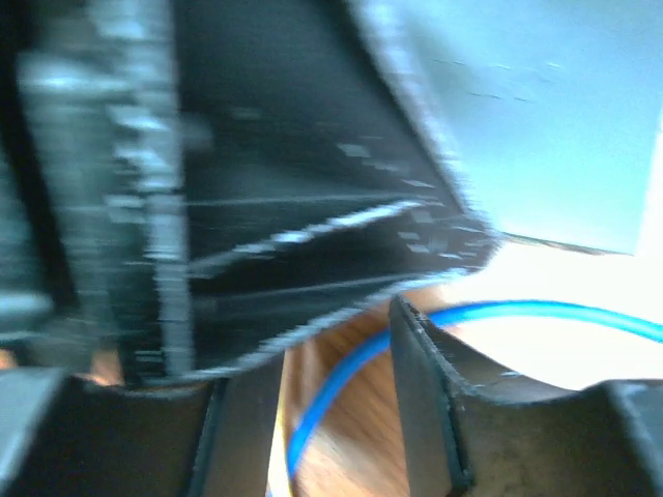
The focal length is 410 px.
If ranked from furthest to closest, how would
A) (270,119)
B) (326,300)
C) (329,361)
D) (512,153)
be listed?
(329,361), (512,153), (326,300), (270,119)

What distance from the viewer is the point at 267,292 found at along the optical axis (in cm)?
8.0

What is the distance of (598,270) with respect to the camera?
0.149 m

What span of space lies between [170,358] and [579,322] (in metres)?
0.143

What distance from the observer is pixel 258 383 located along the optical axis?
104 mm

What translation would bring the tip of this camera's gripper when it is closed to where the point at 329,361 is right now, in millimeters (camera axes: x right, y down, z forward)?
(-3, 26, 17)

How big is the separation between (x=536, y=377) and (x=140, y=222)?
5.88 inches

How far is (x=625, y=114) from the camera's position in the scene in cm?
12.5

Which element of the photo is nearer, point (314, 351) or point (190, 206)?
point (190, 206)

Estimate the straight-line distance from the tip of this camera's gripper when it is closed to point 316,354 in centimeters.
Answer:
3.0

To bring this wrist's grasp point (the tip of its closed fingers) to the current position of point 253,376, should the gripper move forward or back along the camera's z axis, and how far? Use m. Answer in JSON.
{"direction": "back", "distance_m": 0.051}

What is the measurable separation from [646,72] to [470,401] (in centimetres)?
12.7

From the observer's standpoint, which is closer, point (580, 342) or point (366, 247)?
point (366, 247)

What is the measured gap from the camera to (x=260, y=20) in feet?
0.179

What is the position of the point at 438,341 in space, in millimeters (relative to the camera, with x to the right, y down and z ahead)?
(24, 21, 98)

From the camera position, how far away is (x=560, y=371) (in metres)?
0.150

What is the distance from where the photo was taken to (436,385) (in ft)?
0.259

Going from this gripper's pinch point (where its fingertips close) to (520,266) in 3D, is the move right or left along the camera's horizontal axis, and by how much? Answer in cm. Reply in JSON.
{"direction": "right", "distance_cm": 7.0}

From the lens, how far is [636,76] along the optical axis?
12.5 centimetres

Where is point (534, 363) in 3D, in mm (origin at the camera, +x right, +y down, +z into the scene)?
(73, 41, 152)

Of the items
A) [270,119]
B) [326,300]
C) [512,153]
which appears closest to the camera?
[270,119]

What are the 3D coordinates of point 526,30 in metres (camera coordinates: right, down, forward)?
(0.061, -0.073, 0.131)

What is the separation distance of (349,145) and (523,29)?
101 millimetres

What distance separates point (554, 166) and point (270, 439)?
12.3 cm

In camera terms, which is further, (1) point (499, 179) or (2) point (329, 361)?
(2) point (329, 361)

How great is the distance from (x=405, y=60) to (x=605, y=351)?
127mm

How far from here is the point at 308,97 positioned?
63 mm
